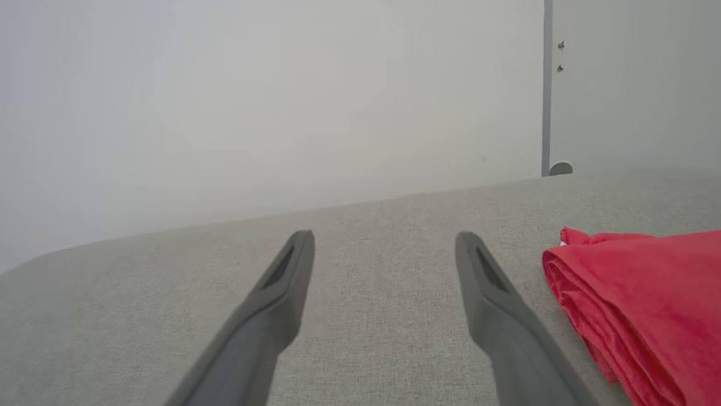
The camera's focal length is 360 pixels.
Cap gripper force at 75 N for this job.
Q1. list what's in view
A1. A folded red cloth, a grey fabric-like surface, a pale wall or panel behind it, and two dark gripper fingers.

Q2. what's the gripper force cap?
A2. 75 N

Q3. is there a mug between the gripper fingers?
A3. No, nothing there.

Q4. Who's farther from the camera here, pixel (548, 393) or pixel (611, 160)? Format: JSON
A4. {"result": "pixel (611, 160)"}

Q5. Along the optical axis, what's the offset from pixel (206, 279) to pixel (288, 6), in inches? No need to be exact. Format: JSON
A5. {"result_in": 7}

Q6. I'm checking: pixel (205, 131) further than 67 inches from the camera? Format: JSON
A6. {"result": false}

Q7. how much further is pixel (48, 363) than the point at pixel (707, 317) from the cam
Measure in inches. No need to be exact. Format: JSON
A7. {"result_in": 6}

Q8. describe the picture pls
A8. A wrist camera looks past two open gripper fingers over a grey textured surface, with folded red cloth at the right and a pale panel behind.

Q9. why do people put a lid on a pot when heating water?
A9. It keeps the heat and steam in, so the water boils sooner.

